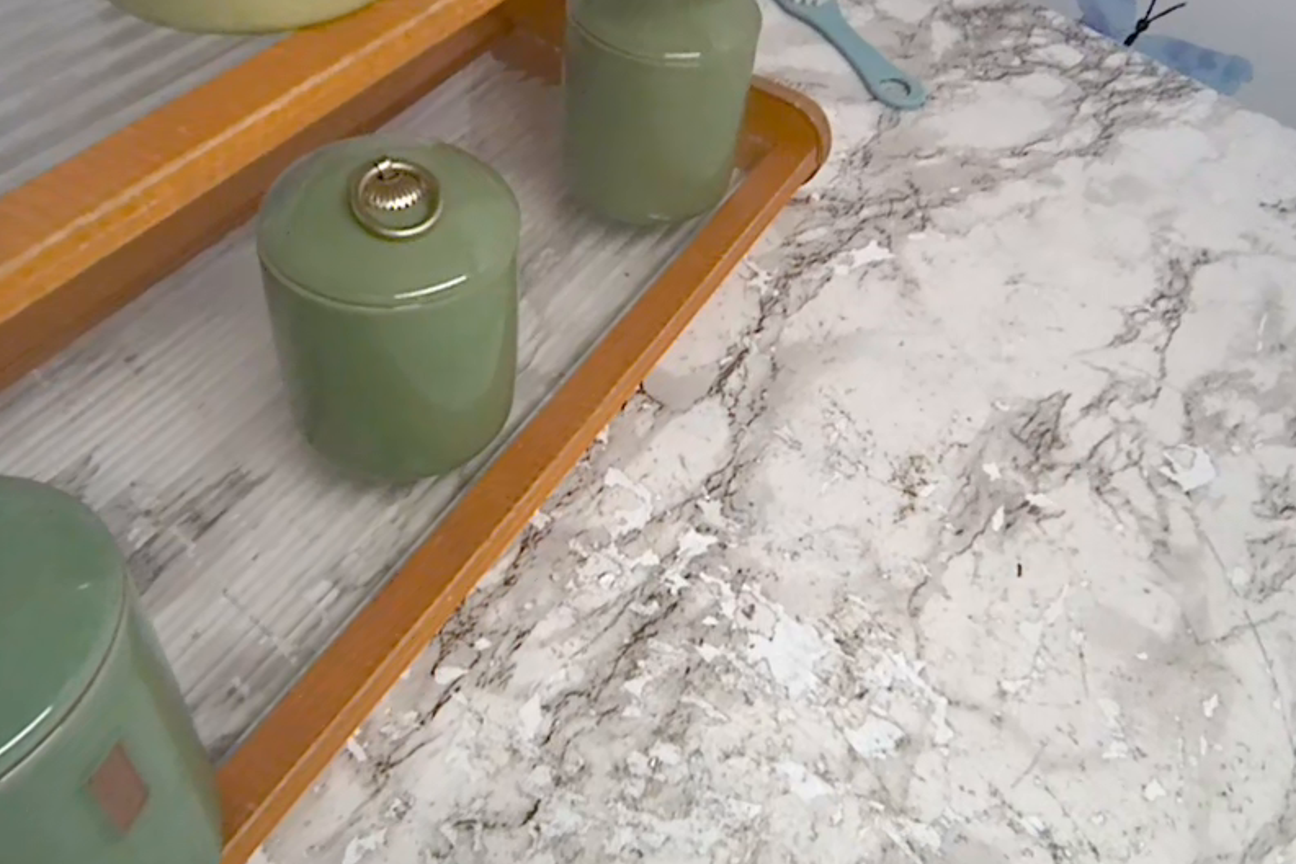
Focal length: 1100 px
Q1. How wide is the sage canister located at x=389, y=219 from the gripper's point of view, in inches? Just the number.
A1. 2.7

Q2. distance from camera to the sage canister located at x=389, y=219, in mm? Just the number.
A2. 299

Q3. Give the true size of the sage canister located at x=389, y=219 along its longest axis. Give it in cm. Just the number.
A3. 9.7

